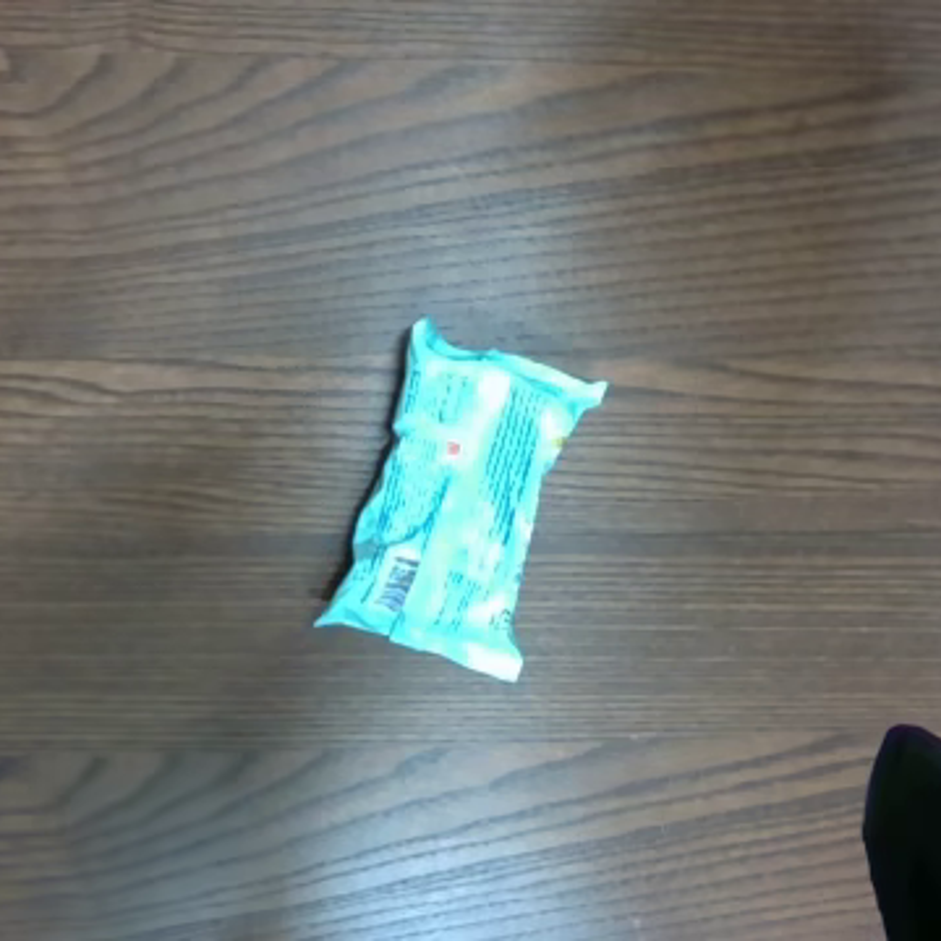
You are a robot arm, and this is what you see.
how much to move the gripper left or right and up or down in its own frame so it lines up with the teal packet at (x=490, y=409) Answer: right: 32 millimetres, then down: 49 millimetres
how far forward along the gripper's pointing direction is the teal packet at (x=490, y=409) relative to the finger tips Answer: 233 millimetres
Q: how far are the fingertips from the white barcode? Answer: 234 millimetres
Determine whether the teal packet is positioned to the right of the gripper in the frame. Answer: yep
